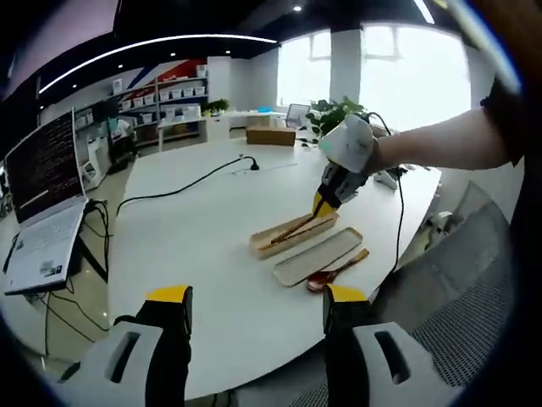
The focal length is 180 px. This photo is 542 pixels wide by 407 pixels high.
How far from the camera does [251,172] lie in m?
0.673

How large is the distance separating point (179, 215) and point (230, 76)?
5608 mm

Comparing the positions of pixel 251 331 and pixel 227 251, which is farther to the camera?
pixel 227 251

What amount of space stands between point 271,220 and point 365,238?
23.5cm

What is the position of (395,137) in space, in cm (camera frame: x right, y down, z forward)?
(20.3, -10.9, 21.9)

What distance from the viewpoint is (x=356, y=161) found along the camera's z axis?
0.223 metres

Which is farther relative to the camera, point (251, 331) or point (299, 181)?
point (299, 181)

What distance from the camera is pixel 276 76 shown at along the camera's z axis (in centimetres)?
361.7

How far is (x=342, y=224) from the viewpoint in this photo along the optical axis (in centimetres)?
42.3

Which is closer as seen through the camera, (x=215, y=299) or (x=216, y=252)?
(x=215, y=299)

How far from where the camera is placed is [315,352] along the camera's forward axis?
0.617 feet

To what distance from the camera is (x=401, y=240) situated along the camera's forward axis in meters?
0.365

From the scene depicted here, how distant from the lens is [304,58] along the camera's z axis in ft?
8.835

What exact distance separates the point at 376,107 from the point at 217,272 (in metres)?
2.363

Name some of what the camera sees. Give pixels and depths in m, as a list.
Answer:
- chopsticks [292, 231]: 0.383 m

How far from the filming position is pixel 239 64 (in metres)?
4.201

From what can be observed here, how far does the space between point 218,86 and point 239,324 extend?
18.998 feet

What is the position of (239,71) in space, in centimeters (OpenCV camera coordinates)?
(-88.2, -412.6, 434.3)
